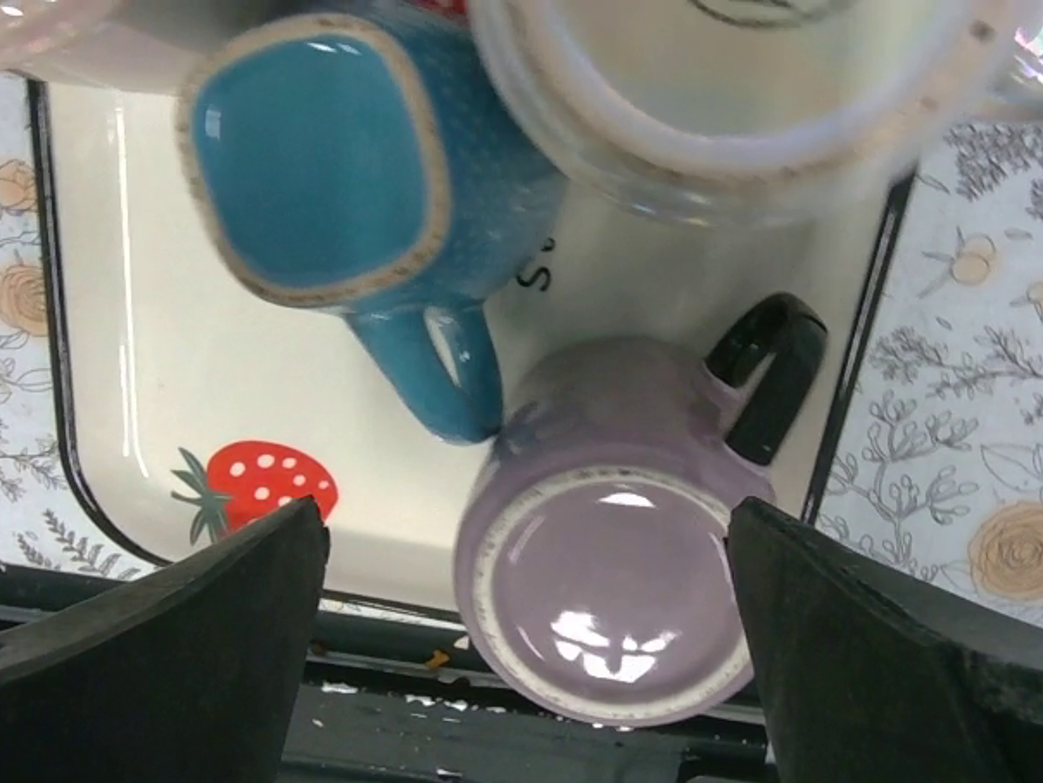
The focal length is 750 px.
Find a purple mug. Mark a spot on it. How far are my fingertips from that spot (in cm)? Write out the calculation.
Where the fingertips would meet: pixel (524, 515), depth ~ 14.9 cm
Purple mug: pixel (641, 436), depth ~ 17.2 cm
Ahead = object depth - fingertip depth = 17.2 - 14.9 = 2.3 cm
Right of the fingertips ~ 2.7 cm
Down from the fingertips ~ -1.5 cm
Straight-line distance = sqrt(ahead**2 + right**2 + down**2) = sqrt(2.3**2 + 2.7**2 + (-1.5)**2) = 3.9 cm
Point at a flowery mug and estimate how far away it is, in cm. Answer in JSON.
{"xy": [738, 111], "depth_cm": 11.3}
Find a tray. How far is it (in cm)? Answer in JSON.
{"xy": [202, 370], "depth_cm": 26.7}
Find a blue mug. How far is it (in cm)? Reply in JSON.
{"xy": [377, 189], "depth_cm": 13.8}
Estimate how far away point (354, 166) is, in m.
0.137
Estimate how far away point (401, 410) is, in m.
0.264
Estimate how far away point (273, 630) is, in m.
0.117
